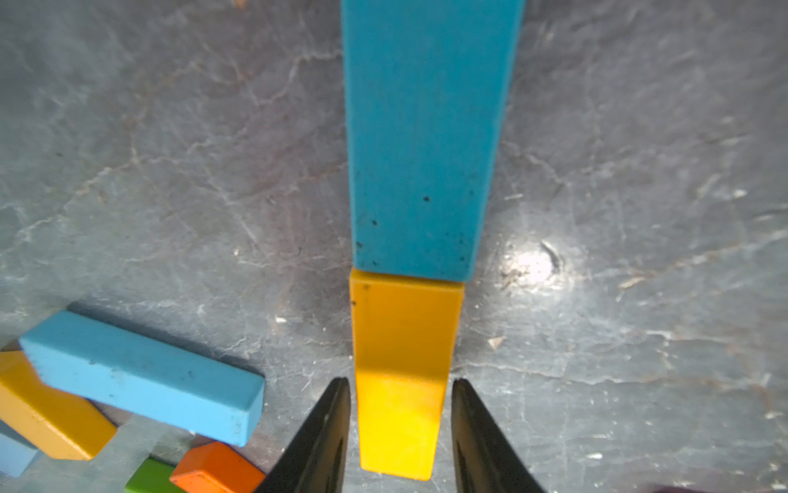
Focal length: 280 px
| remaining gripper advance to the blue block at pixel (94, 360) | 1 cm |
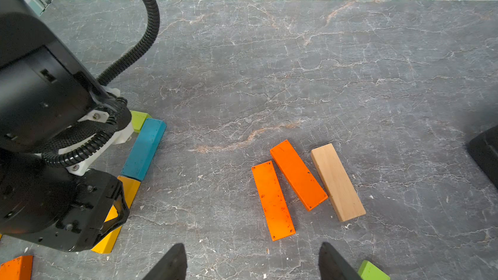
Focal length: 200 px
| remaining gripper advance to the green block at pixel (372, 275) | 7 cm |
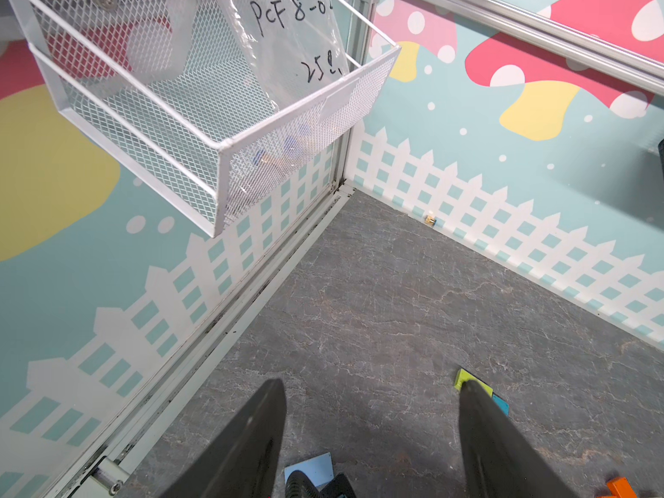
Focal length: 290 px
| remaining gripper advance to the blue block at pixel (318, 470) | 14 cm |
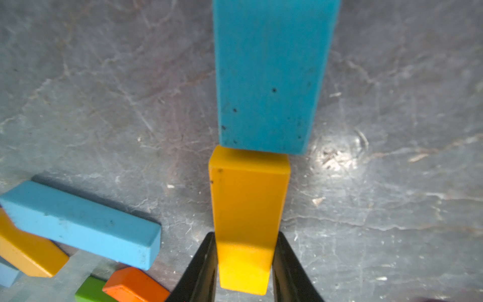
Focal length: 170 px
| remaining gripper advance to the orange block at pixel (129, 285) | 1 cm |
